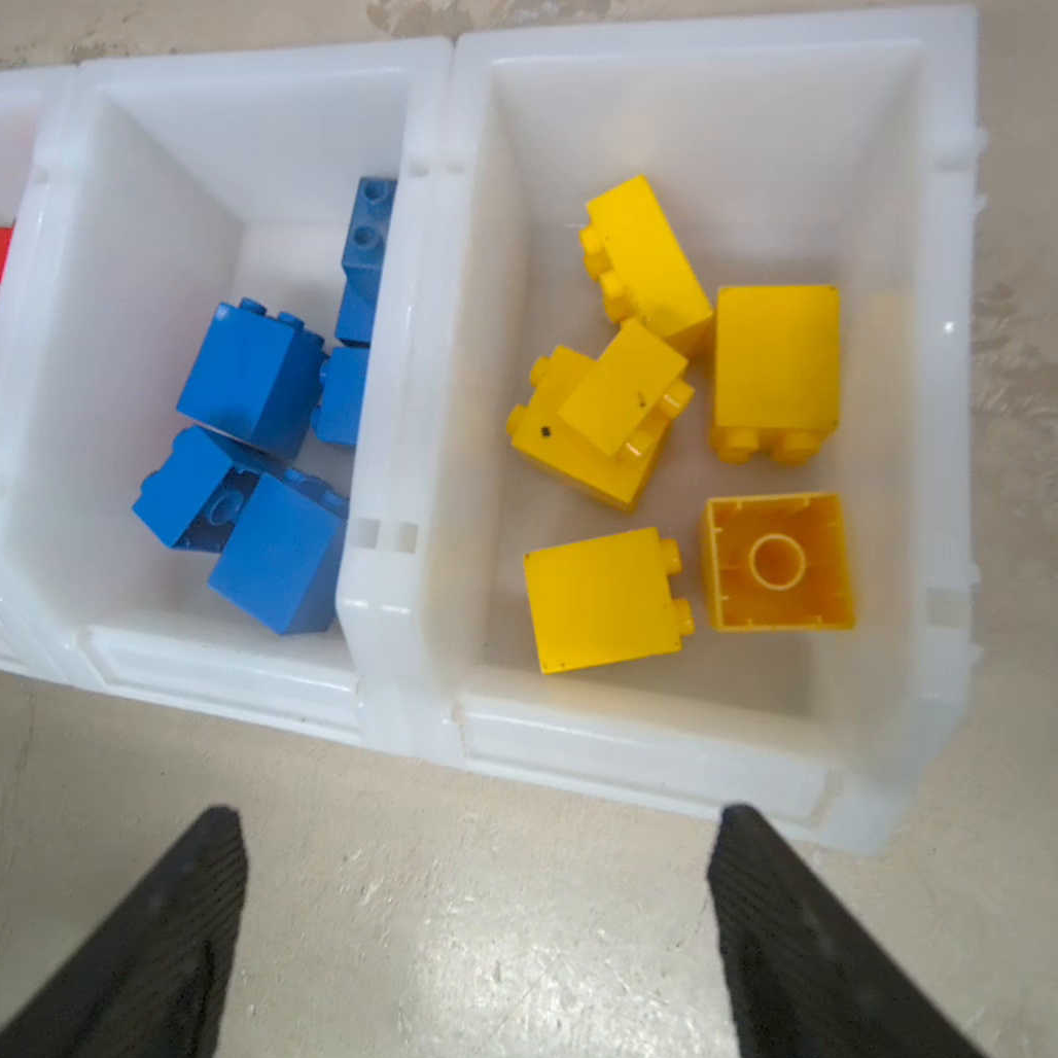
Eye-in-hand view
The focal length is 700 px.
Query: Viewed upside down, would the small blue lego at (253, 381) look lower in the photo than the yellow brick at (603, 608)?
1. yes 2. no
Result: 1
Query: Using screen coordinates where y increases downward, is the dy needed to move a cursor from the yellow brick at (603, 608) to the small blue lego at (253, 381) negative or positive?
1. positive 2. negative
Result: 2
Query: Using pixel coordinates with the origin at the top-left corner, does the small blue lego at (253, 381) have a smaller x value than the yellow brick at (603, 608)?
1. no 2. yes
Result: 2
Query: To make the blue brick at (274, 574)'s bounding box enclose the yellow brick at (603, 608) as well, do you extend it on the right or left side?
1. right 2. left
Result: 1
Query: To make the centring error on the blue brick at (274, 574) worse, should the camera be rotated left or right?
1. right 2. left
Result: 1
